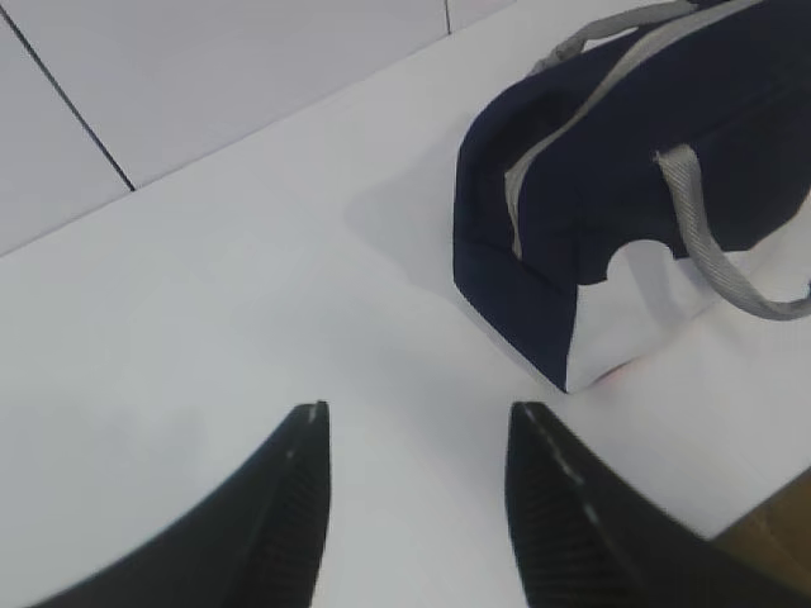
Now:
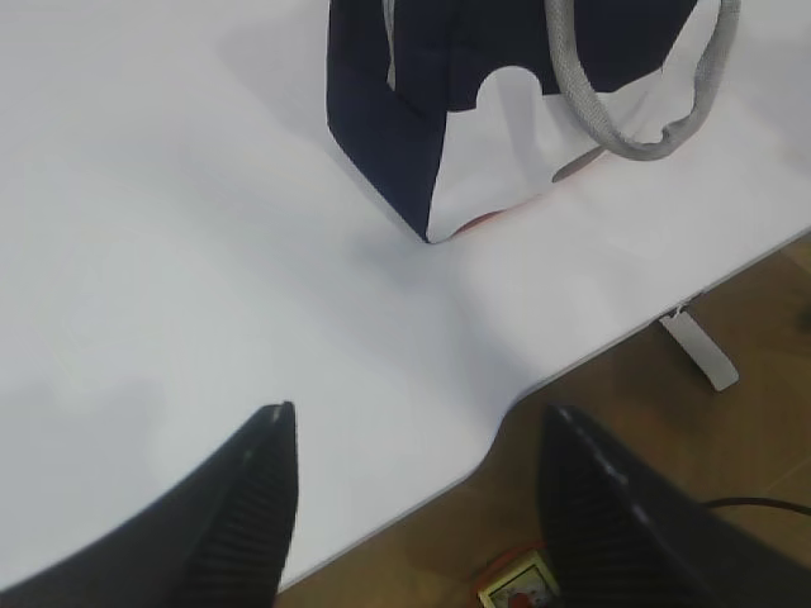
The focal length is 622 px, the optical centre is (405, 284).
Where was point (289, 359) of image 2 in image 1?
[445, 527]
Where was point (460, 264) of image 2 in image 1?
[602, 412]
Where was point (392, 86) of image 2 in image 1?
[518, 256]
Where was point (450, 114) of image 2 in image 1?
[581, 287]
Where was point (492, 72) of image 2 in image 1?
[621, 247]
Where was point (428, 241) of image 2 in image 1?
[566, 391]
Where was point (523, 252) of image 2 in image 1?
[666, 394]
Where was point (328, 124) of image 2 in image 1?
[455, 282]
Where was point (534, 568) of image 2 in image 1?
out of view
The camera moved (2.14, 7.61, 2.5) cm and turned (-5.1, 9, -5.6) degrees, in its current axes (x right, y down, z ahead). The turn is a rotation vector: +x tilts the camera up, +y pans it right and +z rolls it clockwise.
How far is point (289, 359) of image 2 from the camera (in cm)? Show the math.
Same point in image 1: (445, 527)
Lens distortion: small
With the camera's turn undone = (445, 527) rotated by (5.1, -9, 5.6) degrees = (327, 464)
Parallax in y = 464 - 359 = 105 px
Pixels from centre = 464 - 284 = 180 px
Depth = (focal length * move down - pixels from centre * move ahead) / parallax = (622 * 7.61 - 180 * 2.5) / 105 = (4733.42 - 450) / 105 = 4283.42 / 105 = 40.8 cm
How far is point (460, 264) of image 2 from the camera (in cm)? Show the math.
Same point in image 1: (602, 412)
Lens distortion: small
With the camera's turn undone = (602, 412) rotated by (5.1, -9, 5.6) degrees = (487, 365)
Parallax in y = 365 - 264 = 101 px
Pixels from centre = 365 - 284 = 81 px
Depth = (focal length * move down - pixels from centre * move ahead) / parallax = (622 * 7.61 - 81 * 2.5) / 101 = (4733.42 - 202.5) / 101 = 4530.92 / 101 = 44.9 cm
